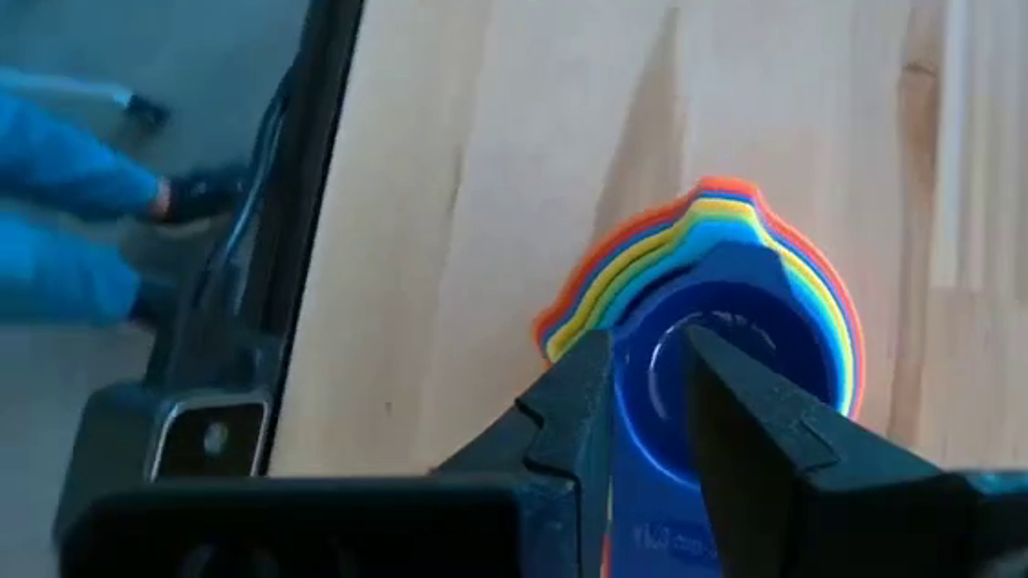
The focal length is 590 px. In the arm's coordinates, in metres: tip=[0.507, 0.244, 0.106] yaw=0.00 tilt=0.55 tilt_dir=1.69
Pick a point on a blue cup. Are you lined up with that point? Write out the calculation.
Blue cup: pixel (756, 339)
Going straight down, the gripper lands at: (650, 353)
Error right in the image ≈ 0.027 m
Error up in the image ≈ 0.004 m
Image right, in the arm's axes = (cos(yaw), sin(yaw)) = (cos(0.00), sin(0.00)) = (1.000, 0.000)
Image up, in the arm's axes = (-sin(yaw), cos(yaw)) = (0.000, 1.000)
Move = error right · image right + error up · image up = 0.027 · (1.000, 0.000) + 0.004 · (0.000, 1.000) = (0.027, 0.004) m
Target = tip + move = (0.507, 0.244) + (0.027, 0.004) = (0.534, 0.248) m
Length of the move = √(0.027² + 0.004²) = 0.027 m
Lined up (within 0.02 m)? 0.027 ≥ 0.02, so no
